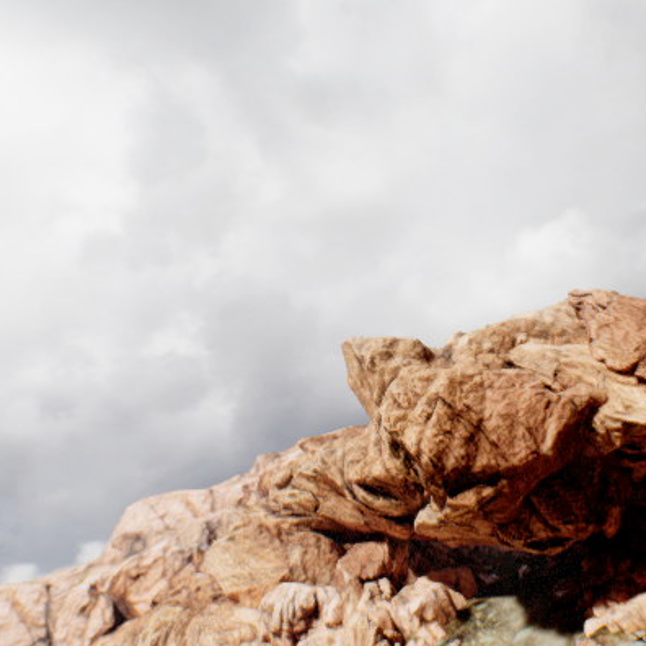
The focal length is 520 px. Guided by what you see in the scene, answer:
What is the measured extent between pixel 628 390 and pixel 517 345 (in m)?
15.4

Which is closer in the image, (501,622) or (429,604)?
(501,622)

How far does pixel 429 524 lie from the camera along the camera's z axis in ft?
261

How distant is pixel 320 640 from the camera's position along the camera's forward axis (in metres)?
83.7

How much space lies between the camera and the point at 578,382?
62931 mm

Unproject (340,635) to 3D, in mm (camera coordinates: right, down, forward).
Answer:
(3612, 45830, 83778)

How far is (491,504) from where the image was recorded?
59.3 metres

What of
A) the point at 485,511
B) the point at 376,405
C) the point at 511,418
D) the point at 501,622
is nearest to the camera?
the point at 511,418

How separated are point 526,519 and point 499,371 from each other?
1908cm

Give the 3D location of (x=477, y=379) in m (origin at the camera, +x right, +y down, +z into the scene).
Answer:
(18.81, 6.34, 61.24)

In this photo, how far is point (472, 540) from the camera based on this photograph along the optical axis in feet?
267

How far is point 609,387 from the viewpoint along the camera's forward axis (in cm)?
6210

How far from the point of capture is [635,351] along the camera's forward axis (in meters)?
62.3

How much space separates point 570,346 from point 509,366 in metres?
10.6

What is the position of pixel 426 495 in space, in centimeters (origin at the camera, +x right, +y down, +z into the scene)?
(1618, 2496, 7940)

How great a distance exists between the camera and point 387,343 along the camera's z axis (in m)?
73.5

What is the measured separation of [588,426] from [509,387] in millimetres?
10126

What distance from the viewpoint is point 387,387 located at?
70.7 meters

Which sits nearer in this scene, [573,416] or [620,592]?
[573,416]

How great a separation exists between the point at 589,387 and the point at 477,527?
2506 cm

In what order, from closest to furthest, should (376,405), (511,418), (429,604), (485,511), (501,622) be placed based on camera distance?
(511,418) → (485,511) → (376,405) → (501,622) → (429,604)

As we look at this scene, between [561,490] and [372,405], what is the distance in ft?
90.9
